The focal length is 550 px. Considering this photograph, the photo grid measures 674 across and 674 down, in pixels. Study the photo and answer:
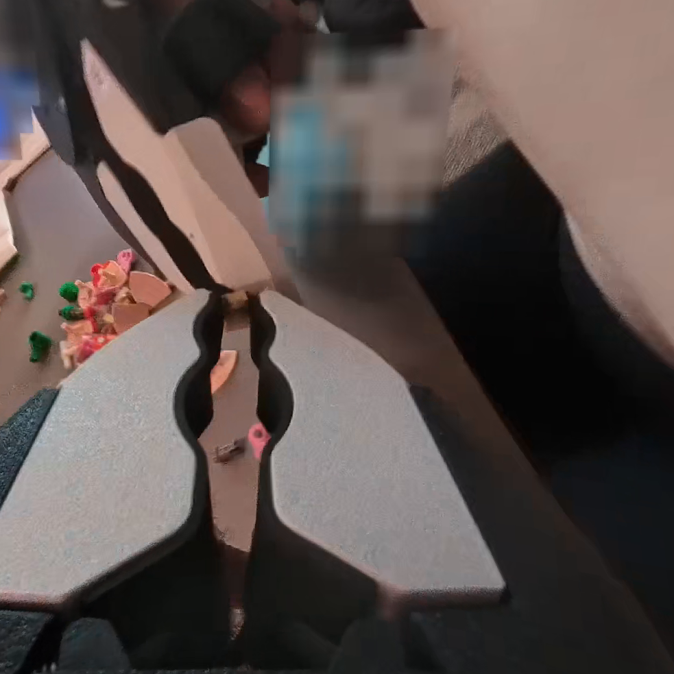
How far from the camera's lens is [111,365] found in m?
0.095

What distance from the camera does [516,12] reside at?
0.140 m

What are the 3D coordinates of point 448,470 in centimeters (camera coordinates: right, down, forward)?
(1.4, 1.9, 8.4)

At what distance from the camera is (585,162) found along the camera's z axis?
0.490 feet

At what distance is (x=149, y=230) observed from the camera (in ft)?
0.539

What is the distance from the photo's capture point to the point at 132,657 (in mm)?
143

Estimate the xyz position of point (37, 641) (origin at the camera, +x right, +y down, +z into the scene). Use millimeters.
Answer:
(-33, 33, 54)

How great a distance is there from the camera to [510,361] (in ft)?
1.002

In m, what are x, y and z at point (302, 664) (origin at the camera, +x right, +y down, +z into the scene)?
(-0.012, 0.087, 0.148)

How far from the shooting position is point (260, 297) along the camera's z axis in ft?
0.392

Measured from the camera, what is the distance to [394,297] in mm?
193

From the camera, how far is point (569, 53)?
0.443 ft
